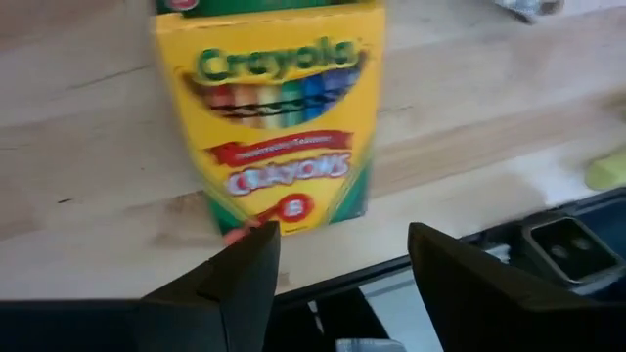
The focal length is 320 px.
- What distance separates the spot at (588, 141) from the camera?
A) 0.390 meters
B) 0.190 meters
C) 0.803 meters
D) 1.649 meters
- B
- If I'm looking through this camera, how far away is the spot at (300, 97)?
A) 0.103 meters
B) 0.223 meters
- A
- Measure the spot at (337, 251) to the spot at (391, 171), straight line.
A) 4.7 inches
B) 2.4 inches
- B
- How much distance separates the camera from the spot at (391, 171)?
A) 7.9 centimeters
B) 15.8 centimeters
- B
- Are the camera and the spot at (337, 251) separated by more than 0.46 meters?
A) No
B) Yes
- A
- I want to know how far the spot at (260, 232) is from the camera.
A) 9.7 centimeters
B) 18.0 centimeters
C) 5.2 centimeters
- A
